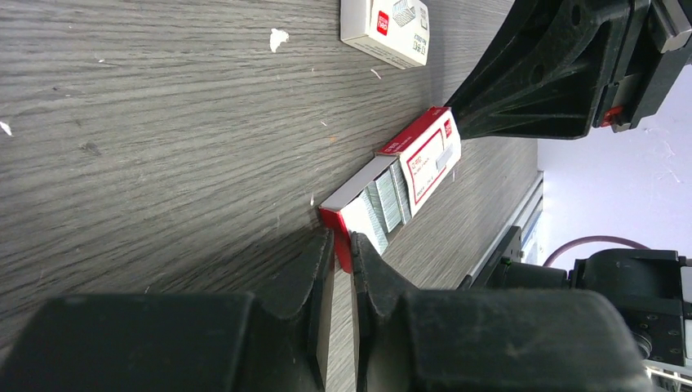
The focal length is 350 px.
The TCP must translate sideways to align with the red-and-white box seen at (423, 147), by 44mm right.
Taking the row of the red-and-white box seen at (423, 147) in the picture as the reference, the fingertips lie below it.
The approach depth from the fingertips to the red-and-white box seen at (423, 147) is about 59mm.
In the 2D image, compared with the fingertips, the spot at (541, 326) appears lower.
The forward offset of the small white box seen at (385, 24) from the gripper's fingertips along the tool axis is 72mm.
